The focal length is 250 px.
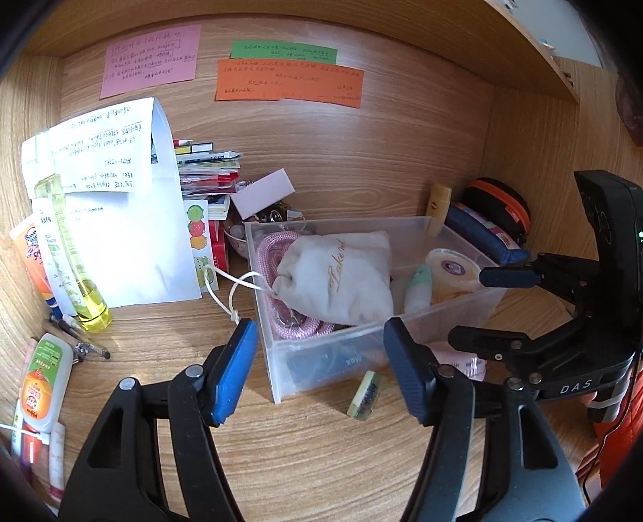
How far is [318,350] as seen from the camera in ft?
0.470

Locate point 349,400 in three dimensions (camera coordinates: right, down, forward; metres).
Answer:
(0.022, 0.115, 0.178)

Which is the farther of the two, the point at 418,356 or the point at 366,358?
the point at 366,358

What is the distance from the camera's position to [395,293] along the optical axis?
208 millimetres

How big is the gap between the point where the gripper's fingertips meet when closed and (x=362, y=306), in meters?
0.040

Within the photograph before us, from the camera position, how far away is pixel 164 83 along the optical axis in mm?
211

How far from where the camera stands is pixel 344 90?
0.302 m

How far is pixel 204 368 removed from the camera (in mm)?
74

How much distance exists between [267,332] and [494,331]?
0.137 m

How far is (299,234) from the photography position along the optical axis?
10.31 inches

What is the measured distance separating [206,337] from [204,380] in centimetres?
16.9

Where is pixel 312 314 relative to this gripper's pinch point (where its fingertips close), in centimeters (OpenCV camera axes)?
(-0.6, 0.5, 4.6)

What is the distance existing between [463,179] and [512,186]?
0.115 meters

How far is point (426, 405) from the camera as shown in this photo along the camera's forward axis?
0.063 metres

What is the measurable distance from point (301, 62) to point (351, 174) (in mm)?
197

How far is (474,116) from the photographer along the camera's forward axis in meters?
0.378

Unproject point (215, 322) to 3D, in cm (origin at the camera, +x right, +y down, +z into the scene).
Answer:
(-11.1, 6.5, 23.4)

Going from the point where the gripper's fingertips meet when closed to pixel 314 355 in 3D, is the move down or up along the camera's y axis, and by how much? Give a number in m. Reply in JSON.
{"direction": "down", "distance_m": 0.025}

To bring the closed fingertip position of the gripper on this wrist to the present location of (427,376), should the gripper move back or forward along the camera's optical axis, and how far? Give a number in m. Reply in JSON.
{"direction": "back", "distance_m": 0.060}

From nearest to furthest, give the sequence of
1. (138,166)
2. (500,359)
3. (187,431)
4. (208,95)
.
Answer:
(187,431) → (500,359) → (138,166) → (208,95)

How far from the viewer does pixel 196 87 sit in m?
0.235

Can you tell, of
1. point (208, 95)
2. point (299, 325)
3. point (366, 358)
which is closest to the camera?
point (366, 358)

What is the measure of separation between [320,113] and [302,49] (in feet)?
0.347

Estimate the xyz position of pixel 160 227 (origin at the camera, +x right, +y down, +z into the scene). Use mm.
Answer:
(-158, -31, 203)

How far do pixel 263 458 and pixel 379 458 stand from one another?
8.3cm

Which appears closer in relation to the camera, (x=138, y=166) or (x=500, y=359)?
(x=500, y=359)

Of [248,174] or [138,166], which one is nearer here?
[138,166]
